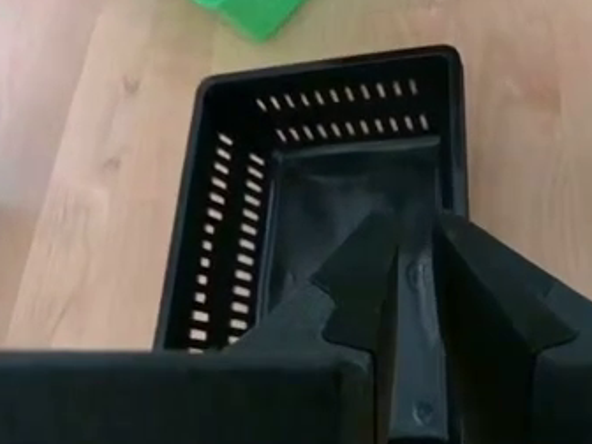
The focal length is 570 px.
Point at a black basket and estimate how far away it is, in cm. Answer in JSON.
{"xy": [328, 136], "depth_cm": 27.1}
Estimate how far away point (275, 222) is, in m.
0.271
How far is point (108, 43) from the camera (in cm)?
36.3
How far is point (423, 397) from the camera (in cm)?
22.3
